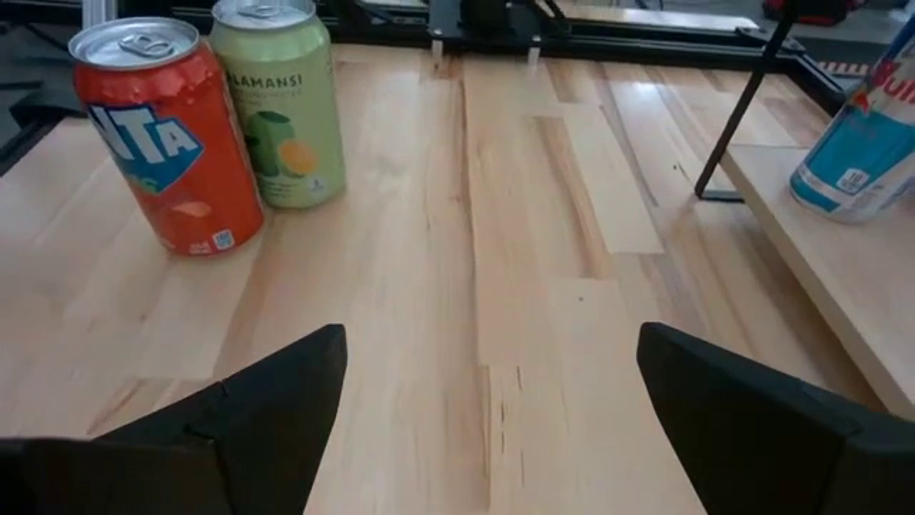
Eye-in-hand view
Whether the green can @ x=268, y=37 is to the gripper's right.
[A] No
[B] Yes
A
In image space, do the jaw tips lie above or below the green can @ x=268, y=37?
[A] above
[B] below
B
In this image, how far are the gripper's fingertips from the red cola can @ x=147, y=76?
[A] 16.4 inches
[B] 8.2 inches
B
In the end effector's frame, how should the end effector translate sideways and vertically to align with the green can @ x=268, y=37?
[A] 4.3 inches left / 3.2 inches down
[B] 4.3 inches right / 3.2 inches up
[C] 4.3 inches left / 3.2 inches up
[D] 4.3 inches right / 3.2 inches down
C
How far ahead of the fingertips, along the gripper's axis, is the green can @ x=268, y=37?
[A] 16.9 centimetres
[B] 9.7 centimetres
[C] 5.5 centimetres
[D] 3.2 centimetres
A
